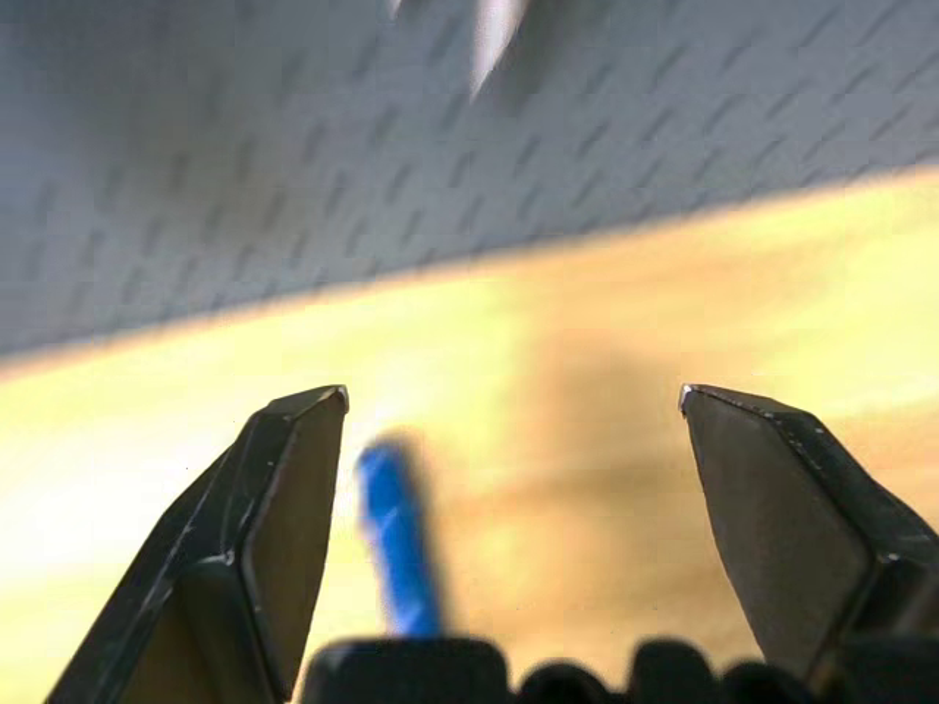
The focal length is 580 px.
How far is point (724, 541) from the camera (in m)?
0.091
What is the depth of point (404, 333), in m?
0.248
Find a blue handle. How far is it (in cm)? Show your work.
Pixel: (398, 536)
Endpoints: (372, 545), (425, 535)
Size in pixels = sqrt((425 - 372)^2 + (545 - 535)^2) = 54 px
True size ≈ 1.9 cm
Distance = focal length * true size / size in pixels = 580 * 1.9 / 54 = 20.4 cm
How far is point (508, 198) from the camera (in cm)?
23.2
